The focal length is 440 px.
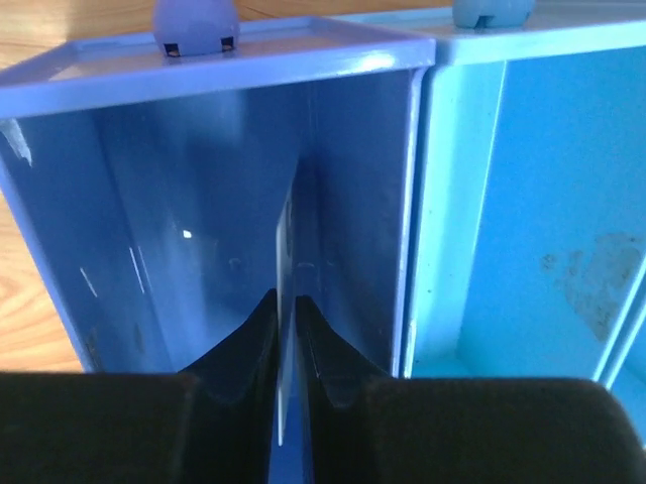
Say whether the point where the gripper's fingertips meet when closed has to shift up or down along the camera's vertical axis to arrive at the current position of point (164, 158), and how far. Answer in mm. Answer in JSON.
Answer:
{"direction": "up", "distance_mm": 48}

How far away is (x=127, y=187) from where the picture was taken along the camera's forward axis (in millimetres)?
140

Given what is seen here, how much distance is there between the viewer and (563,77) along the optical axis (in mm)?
141

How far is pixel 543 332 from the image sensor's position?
0.169 metres

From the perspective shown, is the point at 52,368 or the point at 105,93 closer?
the point at 105,93

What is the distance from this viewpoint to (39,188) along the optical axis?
0.077 m

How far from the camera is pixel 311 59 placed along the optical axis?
67mm

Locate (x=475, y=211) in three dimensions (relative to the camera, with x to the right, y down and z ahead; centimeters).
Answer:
(6.4, -1.3, 18.9)

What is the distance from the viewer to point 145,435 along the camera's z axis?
0.099 feet

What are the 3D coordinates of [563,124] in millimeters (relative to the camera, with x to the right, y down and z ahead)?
(76, -38, 145)

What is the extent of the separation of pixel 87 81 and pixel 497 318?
0.182 meters

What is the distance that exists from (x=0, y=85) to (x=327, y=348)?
0.075 metres

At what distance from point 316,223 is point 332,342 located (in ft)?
0.244

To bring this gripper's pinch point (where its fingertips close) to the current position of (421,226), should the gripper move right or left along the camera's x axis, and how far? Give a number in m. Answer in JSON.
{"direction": "right", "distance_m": 0.033}

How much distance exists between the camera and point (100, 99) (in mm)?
61

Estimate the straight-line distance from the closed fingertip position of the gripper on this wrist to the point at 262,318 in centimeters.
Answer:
3.4

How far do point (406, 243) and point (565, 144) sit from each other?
83 millimetres

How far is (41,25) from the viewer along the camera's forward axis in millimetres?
115

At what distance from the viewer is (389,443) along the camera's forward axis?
0.031 metres

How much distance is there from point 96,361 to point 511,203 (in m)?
0.152

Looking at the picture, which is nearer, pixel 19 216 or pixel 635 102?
pixel 19 216

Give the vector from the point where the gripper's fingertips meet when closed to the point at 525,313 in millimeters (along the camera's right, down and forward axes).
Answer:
(92, 8, 29)

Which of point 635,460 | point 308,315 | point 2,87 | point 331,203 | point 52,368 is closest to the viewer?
point 635,460

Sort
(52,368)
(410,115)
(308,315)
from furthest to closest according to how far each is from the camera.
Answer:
1. (52,368)
2. (308,315)
3. (410,115)

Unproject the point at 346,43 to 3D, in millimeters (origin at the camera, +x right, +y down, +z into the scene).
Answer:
(4, -33, 73)

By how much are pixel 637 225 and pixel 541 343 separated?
0.205ft

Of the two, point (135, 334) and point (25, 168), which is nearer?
point (25, 168)
